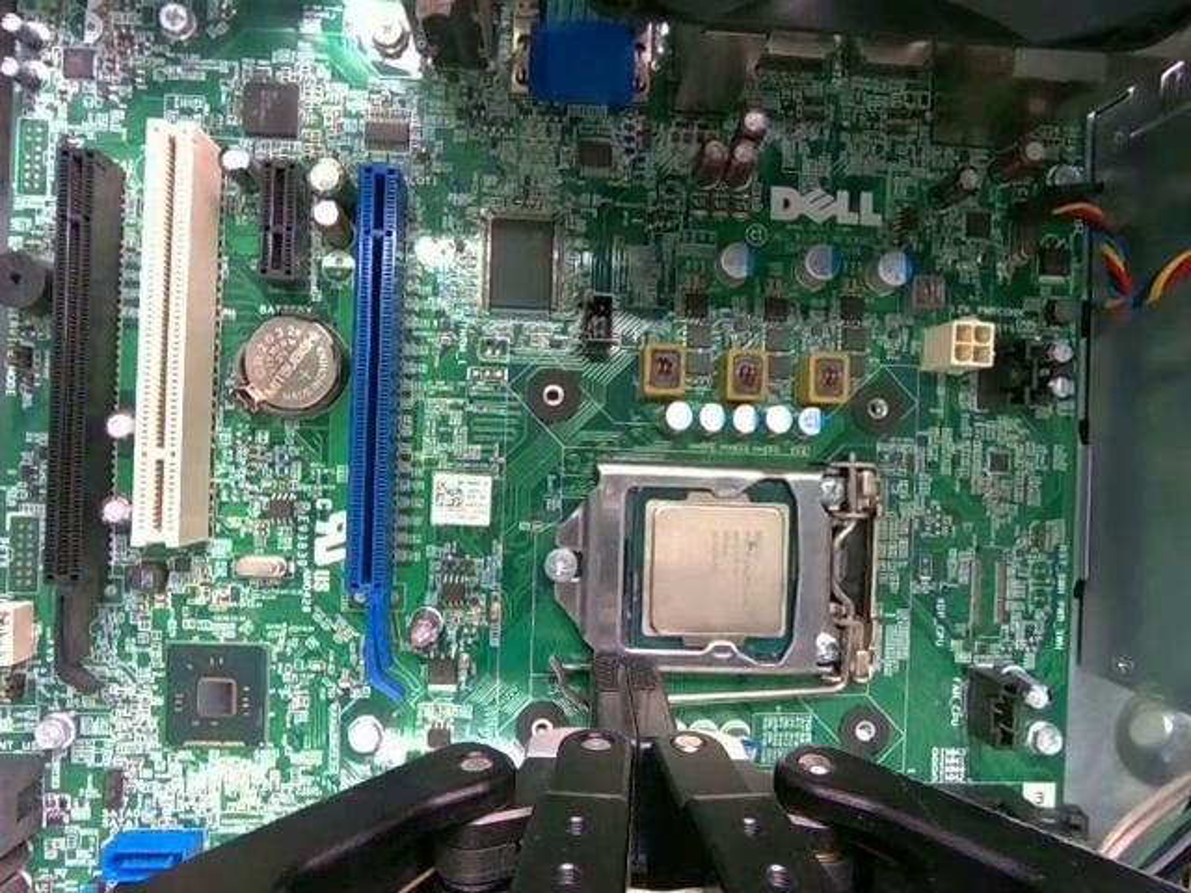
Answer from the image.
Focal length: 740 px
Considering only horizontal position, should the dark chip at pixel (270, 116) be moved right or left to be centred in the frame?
right

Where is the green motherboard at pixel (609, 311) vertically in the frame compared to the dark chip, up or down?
down

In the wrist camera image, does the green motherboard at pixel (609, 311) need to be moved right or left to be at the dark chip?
left

